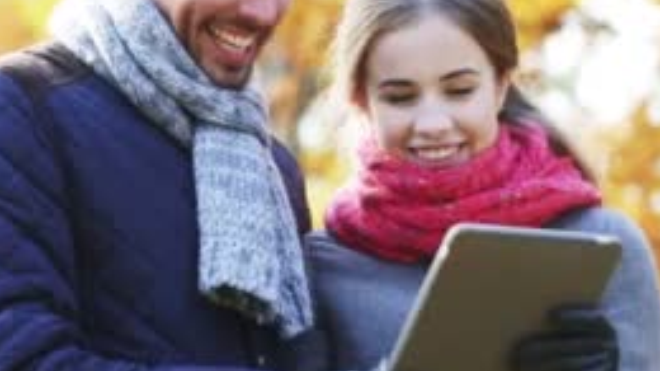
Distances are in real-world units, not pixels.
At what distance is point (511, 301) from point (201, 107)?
0.58m

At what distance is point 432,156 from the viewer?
357 cm

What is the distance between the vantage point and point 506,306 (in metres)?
3.08

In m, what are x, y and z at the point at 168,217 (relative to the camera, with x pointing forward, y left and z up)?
(3.35, 0.22, -0.04)

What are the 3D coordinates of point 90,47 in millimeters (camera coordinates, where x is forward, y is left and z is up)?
(3449, 331, 191)

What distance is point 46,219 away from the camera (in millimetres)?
3184

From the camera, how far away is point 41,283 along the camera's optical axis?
3.12 m

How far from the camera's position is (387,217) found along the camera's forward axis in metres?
3.62

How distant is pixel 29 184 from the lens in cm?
320

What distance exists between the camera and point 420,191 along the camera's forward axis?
3.56 m

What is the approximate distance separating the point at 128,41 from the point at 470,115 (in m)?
0.51

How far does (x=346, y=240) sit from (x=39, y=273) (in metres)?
0.71

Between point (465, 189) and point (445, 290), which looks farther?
point (465, 189)

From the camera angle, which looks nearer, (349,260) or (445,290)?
(445,290)

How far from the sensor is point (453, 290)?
3.00 m

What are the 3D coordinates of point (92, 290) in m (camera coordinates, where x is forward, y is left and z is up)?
(3.27, 0.31, -0.14)

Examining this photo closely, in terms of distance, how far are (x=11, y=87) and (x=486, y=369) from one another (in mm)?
729

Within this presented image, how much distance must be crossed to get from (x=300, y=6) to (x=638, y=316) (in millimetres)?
5660

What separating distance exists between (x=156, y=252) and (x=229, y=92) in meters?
0.29

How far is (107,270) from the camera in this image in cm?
328
